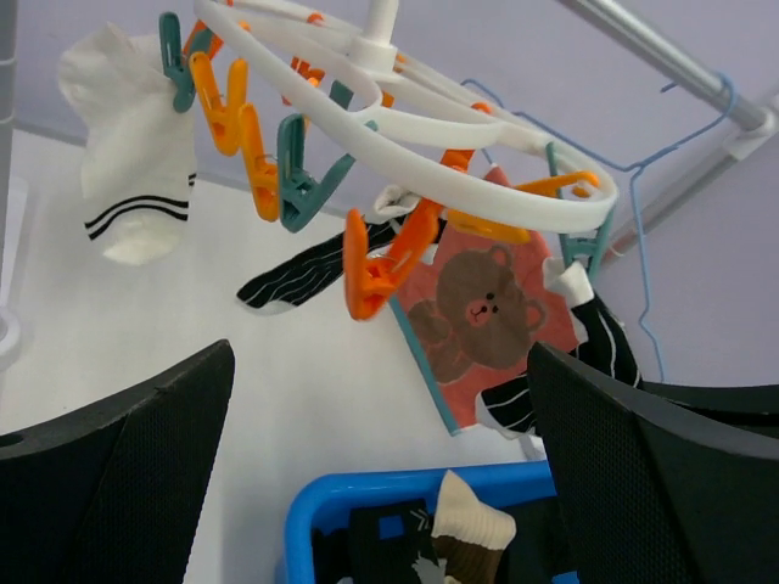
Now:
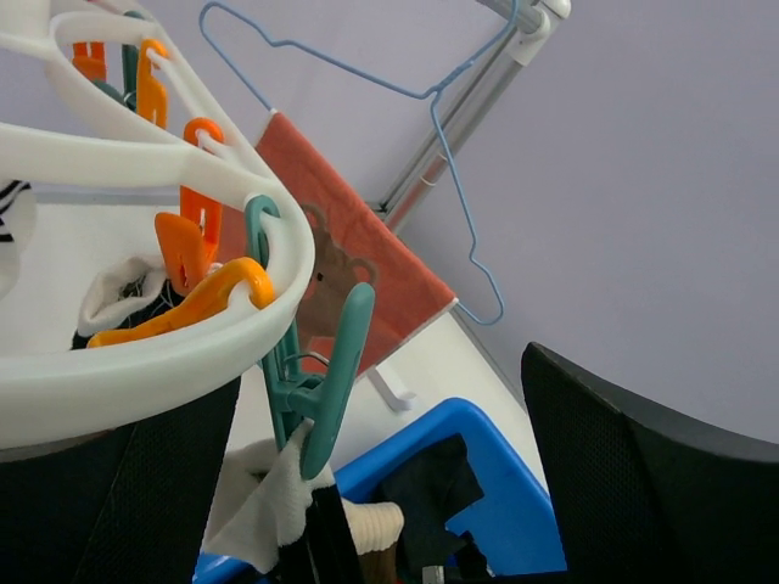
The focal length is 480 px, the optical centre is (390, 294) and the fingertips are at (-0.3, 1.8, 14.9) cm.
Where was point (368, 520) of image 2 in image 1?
[484, 516]
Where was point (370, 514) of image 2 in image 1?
[488, 513]
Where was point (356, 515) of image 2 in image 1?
[475, 506]
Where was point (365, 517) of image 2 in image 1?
[483, 513]
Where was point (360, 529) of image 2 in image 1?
[475, 520]
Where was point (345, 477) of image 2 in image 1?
[473, 475]
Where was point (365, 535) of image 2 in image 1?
[478, 528]
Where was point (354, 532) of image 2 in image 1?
[470, 519]
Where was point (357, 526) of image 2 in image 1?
[473, 515]
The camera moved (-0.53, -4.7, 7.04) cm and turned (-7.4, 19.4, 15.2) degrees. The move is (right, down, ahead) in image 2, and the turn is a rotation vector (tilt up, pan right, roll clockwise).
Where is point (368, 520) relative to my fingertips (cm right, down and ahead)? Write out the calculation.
Match in image 1: (484, 516)
Lens distortion: small
Without the rotation = (484, 516) rotated by (7.4, -19.4, -15.2) degrees = (364, 431)
Shift in y = 431 - 520 = -89 px
Pixels from centre = 431 - 294 = 137 px
Depth = (focal length * move down - pixels from centre * move ahead) / shift = (480 * (-4.7) - 137 * 7.04) / (-89) = (-2256 - 964.48) / (-89) = -3220.48 / (-89) = 36.2 cm
Right of the camera: about -1.7 cm
Down from the camera: about 17.2 cm
Offset = (right, down, depth) - fingertips = (-1.7, 17.2, 36.2) - (-0.3, 1.8, 14.9) = (-1.4, 15.4, 21.3) cm
Between the fingers? no
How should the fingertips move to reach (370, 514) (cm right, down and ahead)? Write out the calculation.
Match in image 1: (488, 513)
Lens distortion: small
Without the rotation = (488, 513) rotated by (7.4, -19.4, -15.2) degrees = (367, 428)
Shift in y = 428 - 514 = -86 px
Pixels from centre = 428 - 294 = 134 px
Depth = (focal length * move down - pixels from centre * move ahead) / shift = (480 * (-4.7) - 134 * 7.04) / (-86) = (-2256 - 943.36) / (-86) = -3199.36 / (-86) = 37.2 cm
Right of the camera: about -1.6 cm
Down from the camera: about 17.2 cm
Offset = (right, down, depth) - fingertips = (-1.6, 17.2, 37.2) - (-0.3, 1.8, 14.9) = (-1.3, 15.4, 22.3) cm
Between the fingers? no
